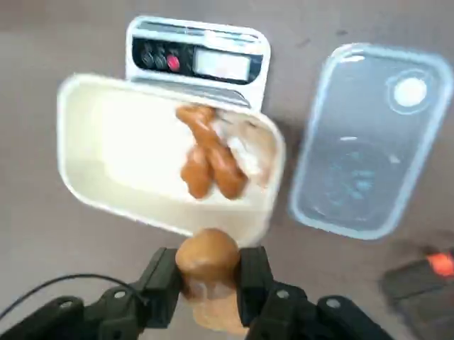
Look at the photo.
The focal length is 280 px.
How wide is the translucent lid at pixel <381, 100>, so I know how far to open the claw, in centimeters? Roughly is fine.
approx. 12 cm
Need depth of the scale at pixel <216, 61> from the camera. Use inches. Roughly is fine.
approx. 11 in
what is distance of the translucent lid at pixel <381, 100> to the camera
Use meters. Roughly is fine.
approx. 0.26 m
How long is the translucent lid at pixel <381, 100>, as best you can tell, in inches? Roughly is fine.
approx. 8 in
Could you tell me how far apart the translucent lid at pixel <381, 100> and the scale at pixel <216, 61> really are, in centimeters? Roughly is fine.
approx. 16 cm
